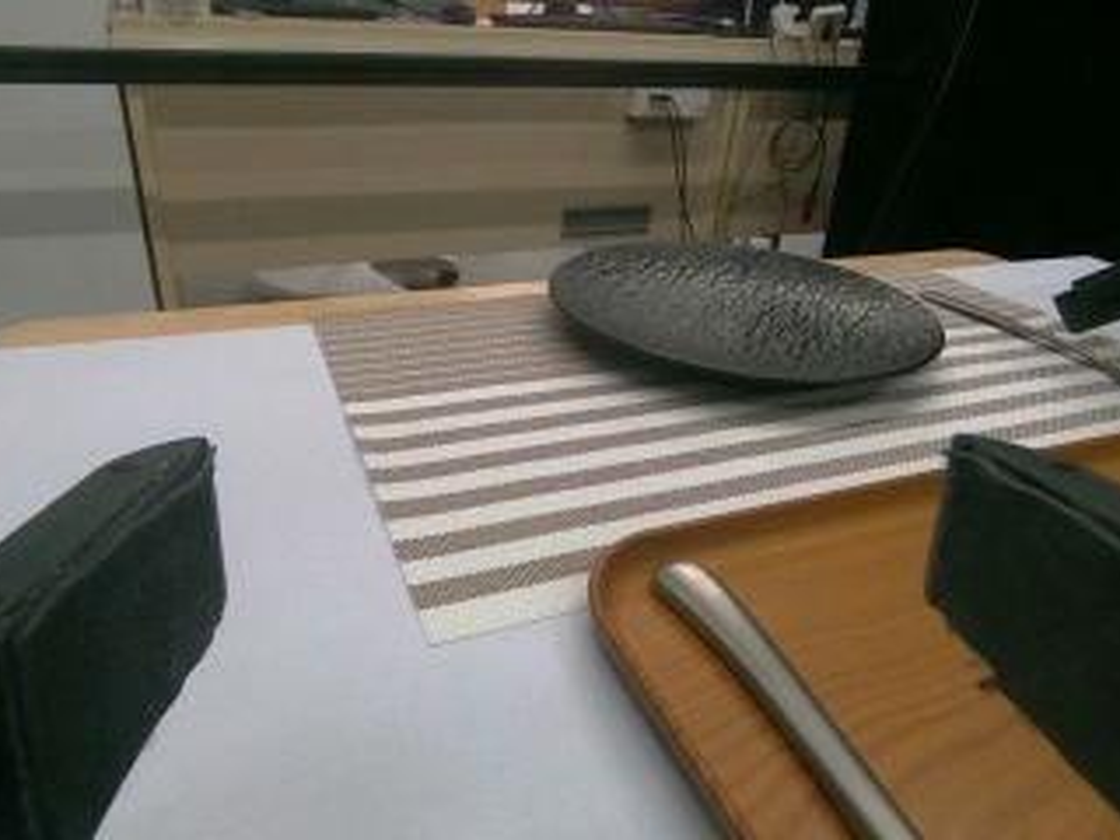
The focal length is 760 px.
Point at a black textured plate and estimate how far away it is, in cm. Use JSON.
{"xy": [764, 316], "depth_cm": 43.5}
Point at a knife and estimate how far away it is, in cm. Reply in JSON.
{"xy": [687, 586], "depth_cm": 22.5}
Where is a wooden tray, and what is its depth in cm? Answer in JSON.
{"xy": [817, 558], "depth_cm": 25.0}
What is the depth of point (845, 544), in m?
0.257
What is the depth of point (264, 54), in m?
0.976
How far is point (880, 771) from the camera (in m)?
0.178
